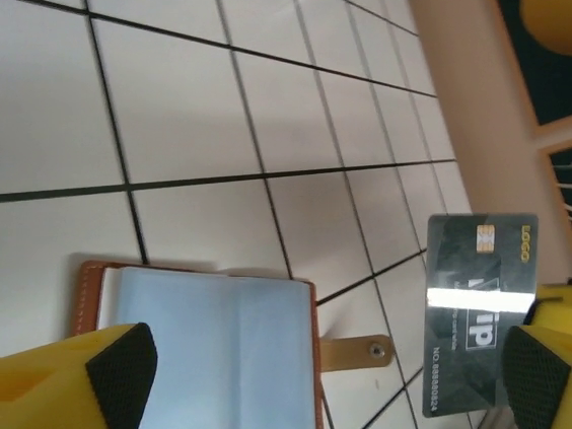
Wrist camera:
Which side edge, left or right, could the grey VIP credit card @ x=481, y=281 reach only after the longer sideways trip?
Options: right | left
left
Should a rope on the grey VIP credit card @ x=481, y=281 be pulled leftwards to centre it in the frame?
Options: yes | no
yes
